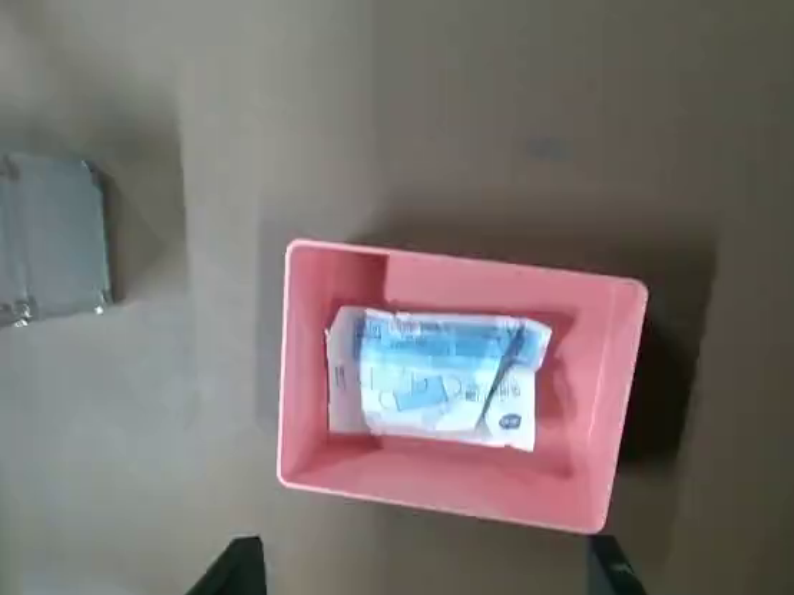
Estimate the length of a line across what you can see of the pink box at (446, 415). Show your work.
Actual size ≈ 25.6 cm
Edges: (433, 510), (469, 260)
Size in the image = √((469 − 433)² + (510 − 260)²) = 253 px
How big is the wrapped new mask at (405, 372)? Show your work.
Actual size ≈ 22.4 cm
Edges: (328, 365), (535, 385)
Size in the image = √((535 − 328)² + (385 − 365)²) = 208 px
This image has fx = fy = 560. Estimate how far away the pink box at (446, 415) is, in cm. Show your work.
Distance from the camera = focal length × actual size ÷ size in the image = 560 × 25.6 ÷ 253 = 56.7 cm
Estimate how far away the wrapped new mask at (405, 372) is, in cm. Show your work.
Distance from the camera = focal length × actual size ÷ size in the image = 560 × 22.4 ÷ 208 = 60.3 cm
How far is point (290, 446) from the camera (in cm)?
55.1
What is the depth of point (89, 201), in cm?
59.5
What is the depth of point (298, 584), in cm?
68.8
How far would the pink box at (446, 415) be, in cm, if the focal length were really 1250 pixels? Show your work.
Distance from the camera = focal length × actual size ÷ size in the image = 1250 × 25.6 ÷ 253 = 126.5 cm
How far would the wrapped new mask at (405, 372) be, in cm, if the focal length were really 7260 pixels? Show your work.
Distance from the camera = focal length × actual size ÷ size in the image = 7260 × 22.4 ÷ 208 = 781.8 cm
